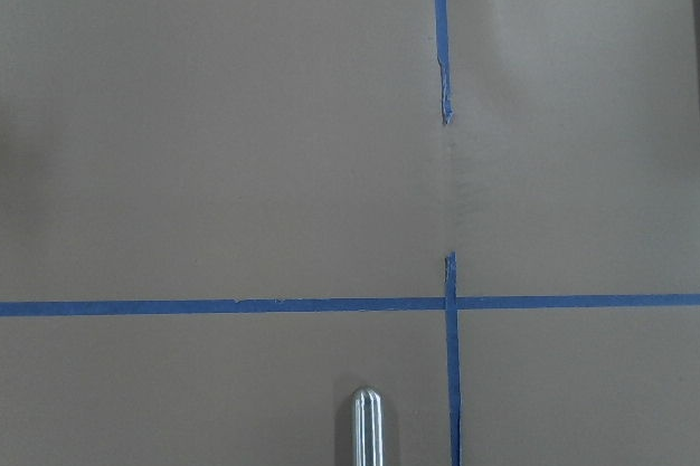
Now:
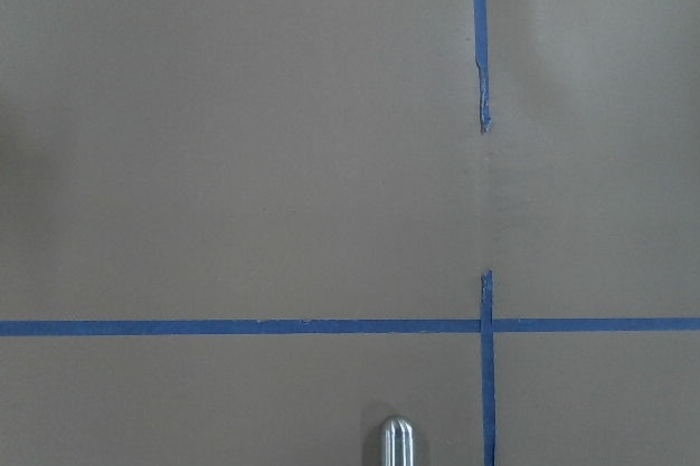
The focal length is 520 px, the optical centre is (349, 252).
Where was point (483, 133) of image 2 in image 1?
[445, 125]
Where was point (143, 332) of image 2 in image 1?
[129, 312]
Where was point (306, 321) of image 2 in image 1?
[281, 300]
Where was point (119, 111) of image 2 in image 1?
[104, 108]
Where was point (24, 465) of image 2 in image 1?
[17, 436]
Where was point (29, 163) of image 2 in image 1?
[22, 157]
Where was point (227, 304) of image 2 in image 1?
[207, 285]
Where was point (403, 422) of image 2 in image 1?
[371, 392]
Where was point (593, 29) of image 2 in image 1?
[547, 28]
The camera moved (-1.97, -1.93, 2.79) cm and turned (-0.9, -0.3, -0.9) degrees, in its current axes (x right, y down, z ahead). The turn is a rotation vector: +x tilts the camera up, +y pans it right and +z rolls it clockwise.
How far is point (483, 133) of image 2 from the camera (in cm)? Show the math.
Same point in image 1: (445, 125)
Lens distortion: small
With the camera's turn undone = (445, 125) rotated by (0.9, 0.3, 0.9) degrees = (450, 118)
Shift in x = 450 − 483 = -33 px
Pixels from centre = 450 − 349 = 101 px
Depth = (focal length × move right − pixels from centre × move ahead) ÷ shift = (520 × (-1.97) − 101 × 2.79) ÷ (-33) = (-1024.4 − 281.79) ÷ (-33) = -1306.19 ÷ (-33) = 39.6 cm
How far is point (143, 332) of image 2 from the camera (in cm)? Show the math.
Same point in image 1: (129, 312)
Lens distortion: small
With the camera's turn undone = (129, 312) rotated by (0.9, 0.3, 0.9) degrees = (132, 300)
Shift in y = 300 − 332 = -32 px
Pixels from centre = 300 − 252 = 48 px
Depth = (focal length × move down − pixels from centre × move ahead) ÷ shift = (520 × (-1.93) − 48 × 2.79) ÷ (-32) = (-1003.6 − 133.92) ÷ (-32) = -1137.52 ÷ (-32) = 35.5 cm
